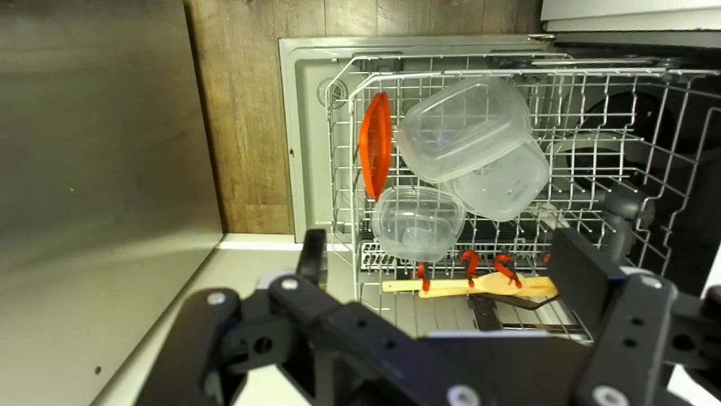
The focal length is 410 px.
the spot at (350,42) vs the spot at (666,210) farther = The spot at (350,42).
distance camera to the spot at (698,354) = 11.2cm.
straight-line distance the spot at (455,154) to the spot at (698,354) = 57.9cm.
lens-to-spot at (351,64) distance = 102.3cm.
